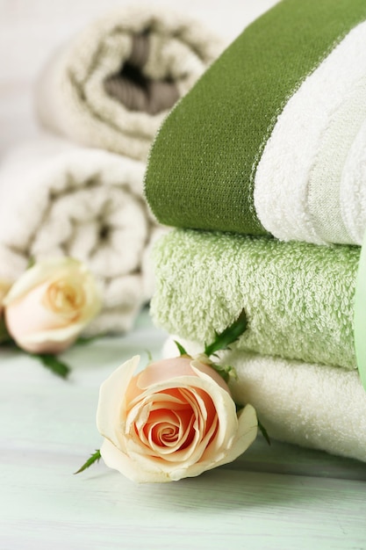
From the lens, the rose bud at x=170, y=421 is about 38.1 cm away.
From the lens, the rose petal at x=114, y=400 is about 38.5 cm away.
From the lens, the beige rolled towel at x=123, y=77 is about 65.9 cm away.
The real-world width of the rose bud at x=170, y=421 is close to 5.7 cm.
